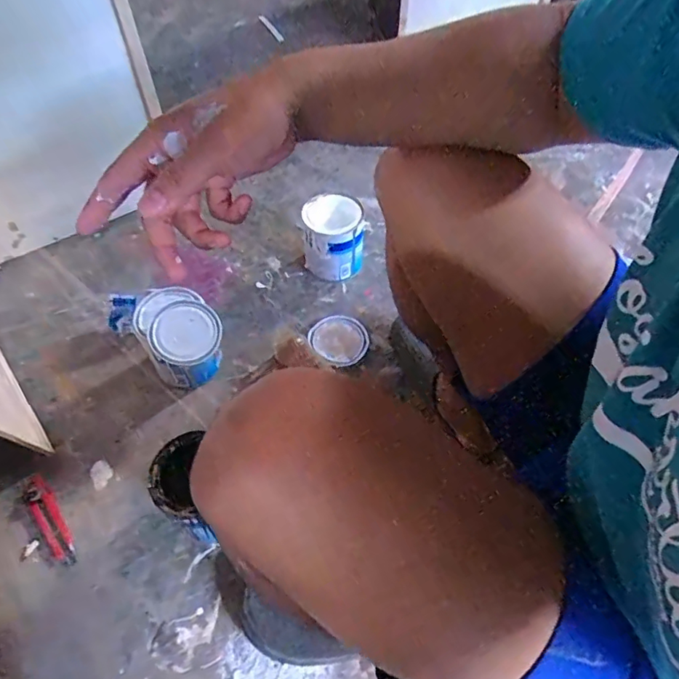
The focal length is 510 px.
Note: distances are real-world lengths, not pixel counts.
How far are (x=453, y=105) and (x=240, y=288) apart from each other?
615 mm

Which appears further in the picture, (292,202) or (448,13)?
(448,13)

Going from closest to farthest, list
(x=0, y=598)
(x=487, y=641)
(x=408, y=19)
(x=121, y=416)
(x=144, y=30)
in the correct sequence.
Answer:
1. (x=487, y=641)
2. (x=0, y=598)
3. (x=121, y=416)
4. (x=144, y=30)
5. (x=408, y=19)

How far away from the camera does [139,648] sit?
0.638m

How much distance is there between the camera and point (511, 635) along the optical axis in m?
0.319

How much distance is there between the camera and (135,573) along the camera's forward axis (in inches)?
27.17

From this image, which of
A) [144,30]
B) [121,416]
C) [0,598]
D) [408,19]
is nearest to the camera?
[0,598]

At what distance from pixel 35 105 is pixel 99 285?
314 millimetres

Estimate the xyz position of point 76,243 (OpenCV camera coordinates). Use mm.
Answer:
(-519, -189, 1010)

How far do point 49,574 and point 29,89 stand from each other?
665 mm

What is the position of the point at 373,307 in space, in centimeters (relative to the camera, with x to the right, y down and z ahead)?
(6.2, -5.8, 93.5)

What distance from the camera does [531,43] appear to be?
0.402 m

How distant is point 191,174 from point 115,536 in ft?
1.978

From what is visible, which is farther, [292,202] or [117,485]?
[292,202]

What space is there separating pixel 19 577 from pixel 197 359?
36.4 cm

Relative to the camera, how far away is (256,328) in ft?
2.949

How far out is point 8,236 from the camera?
3.289 ft

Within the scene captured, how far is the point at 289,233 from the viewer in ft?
3.374

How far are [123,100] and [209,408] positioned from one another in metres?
0.567

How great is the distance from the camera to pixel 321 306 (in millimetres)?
931

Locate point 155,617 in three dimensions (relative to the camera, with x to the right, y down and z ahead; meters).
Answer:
(-0.234, 0.354, 0.652)

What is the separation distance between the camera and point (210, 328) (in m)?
0.744

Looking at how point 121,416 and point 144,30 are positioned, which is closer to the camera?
point 121,416
